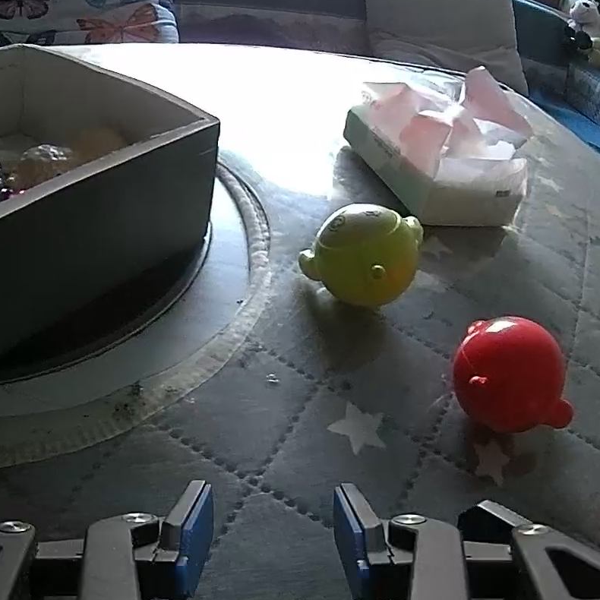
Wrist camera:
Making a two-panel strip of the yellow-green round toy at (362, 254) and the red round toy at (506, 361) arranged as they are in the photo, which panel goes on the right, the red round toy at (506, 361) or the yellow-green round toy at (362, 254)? The red round toy.
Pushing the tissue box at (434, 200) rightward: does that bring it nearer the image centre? No.
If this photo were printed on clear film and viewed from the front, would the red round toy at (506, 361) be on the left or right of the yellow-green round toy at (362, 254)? Right.
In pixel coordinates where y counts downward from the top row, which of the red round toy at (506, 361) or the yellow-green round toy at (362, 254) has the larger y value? The red round toy.
